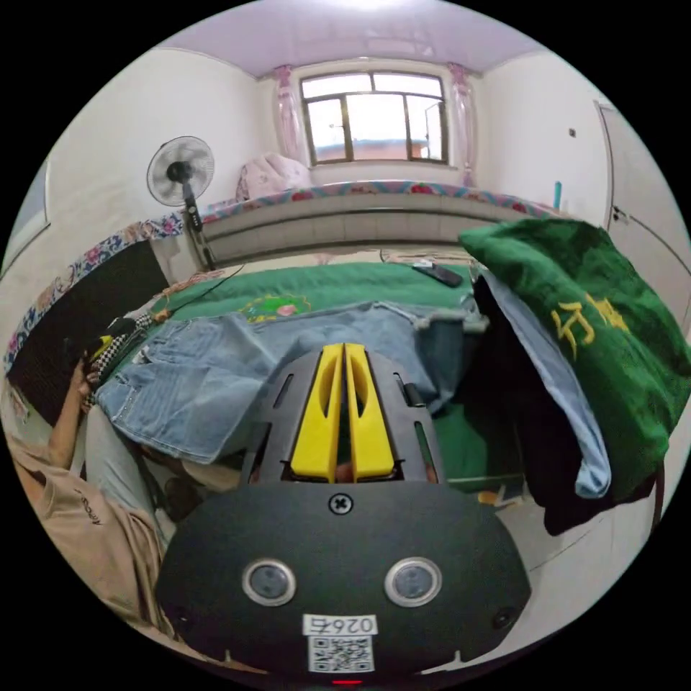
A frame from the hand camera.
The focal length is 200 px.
Q: Distance from camera: which is greater, the spot at pixel (x=208, y=225) or the spot at pixel (x=265, y=185)?
A: The spot at pixel (x=265, y=185)
Q: Estimate the camera's range to the spot at pixel (x=237, y=246). A rough figure will do.
A: About 169 cm
Q: The spot at pixel (x=468, y=421) nearer to the lens than the spot at pixel (x=233, y=217)?
A: Yes
Q: Give me the range from the camera to the spot at pixel (x=276, y=221). A rough figure will do.
A: About 152 cm
Q: quick q: the spot at pixel (x=216, y=255) under 430 cm from the cam?
A: Yes
